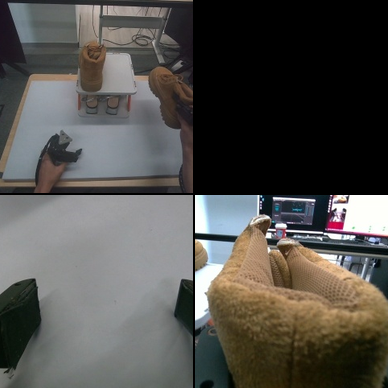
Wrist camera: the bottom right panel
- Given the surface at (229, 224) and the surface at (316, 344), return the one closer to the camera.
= surface at (316, 344)
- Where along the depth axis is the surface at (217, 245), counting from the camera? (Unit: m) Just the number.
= 1.65
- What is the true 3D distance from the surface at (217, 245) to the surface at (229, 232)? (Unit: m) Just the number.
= 0.18
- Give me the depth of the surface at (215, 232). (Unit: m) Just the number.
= 1.59
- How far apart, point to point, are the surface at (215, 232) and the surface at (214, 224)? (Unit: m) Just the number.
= 0.07
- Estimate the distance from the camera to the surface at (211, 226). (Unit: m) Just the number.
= 1.57
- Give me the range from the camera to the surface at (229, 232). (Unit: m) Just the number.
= 1.60
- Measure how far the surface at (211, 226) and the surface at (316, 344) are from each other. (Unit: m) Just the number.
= 1.81
